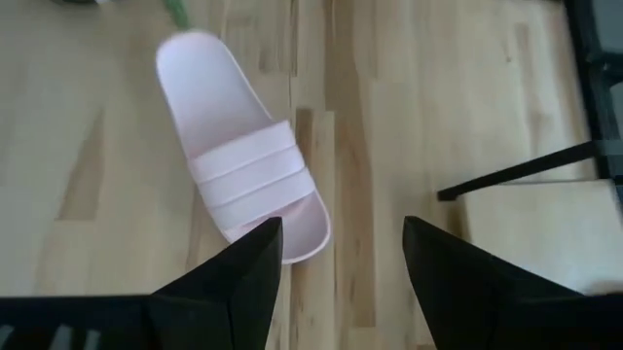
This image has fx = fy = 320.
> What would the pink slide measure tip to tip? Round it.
10 inches.
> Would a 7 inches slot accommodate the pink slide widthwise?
Yes.
